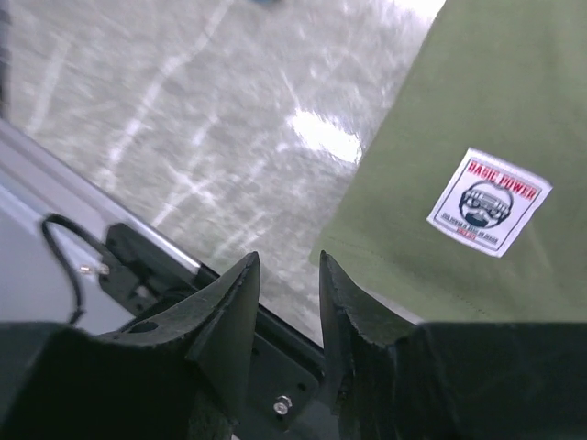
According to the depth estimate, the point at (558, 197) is six inches from the camera.
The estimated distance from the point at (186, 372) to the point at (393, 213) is six inches.
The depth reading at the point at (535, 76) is six inches.
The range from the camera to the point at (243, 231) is nine inches.
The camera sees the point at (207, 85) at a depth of nine inches.
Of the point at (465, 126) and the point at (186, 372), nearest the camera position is the point at (186, 372).
